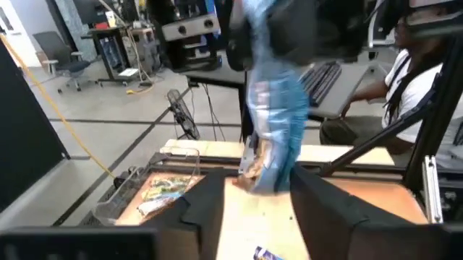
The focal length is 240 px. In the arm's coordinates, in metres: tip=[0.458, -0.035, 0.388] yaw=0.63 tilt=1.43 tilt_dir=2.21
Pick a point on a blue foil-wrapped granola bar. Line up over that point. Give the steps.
Blue foil-wrapped granola bar: pixel (277, 118)
Going straight down, the gripper lands at: (254, 173)
Offset right in the image ≈ 0.010 m
Offset up in the image ≈ 0.000 m
Image right, in the arm's axes = (cos(yaw), sin(yaw)) = (cos(0.63), sin(0.63)) = (0.808, 0.589)
Image up, in the arm's axes = (-sin(yaw), cos(yaw)) = (-0.589, 0.808)
Move = offset right * image right + offset up * image up = 0.010 * (0.808, 0.589) + 0.000 * (-0.589, 0.808) = (0.008, 0.006) m
Target = tip + move = (0.458, -0.035) + (0.008, 0.006) = (0.466, -0.029) m
Length of the move = sqrt(0.008^2 + 0.006^2) = 0.010 m
Lined up before moving (within 0.02 m)? 0.010 < 0.02, so yes
